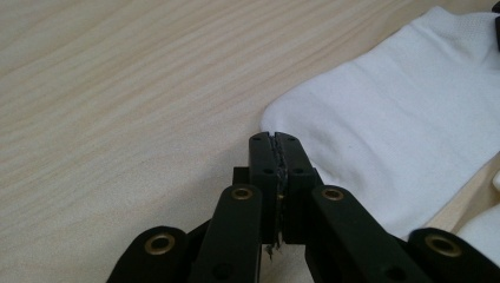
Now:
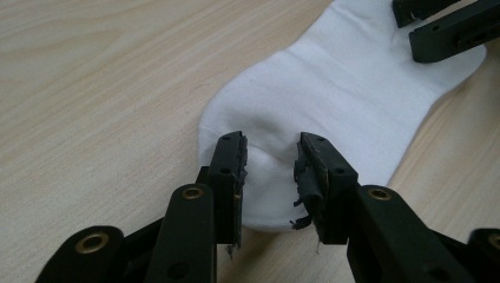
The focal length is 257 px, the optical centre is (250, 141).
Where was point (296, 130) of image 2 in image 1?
moved
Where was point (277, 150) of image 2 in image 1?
moved
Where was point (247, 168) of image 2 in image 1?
moved
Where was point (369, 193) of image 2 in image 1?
on the gripper
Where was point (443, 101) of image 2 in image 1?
out of view
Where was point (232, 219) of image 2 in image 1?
on the gripper
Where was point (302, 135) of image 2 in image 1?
moved
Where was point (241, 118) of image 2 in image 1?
moved
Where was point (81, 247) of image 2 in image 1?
on the gripper
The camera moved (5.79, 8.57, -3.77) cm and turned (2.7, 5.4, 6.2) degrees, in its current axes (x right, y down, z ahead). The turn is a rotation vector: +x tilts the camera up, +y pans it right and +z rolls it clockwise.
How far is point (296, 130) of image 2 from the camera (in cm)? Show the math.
Same point in image 1: it moved, so can't triangulate
Depth by eye ≈ 10.6 cm
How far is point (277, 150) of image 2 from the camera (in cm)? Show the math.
Same point in image 1: it moved, so can't triangulate
Depth by eye ≈ 10.2 cm
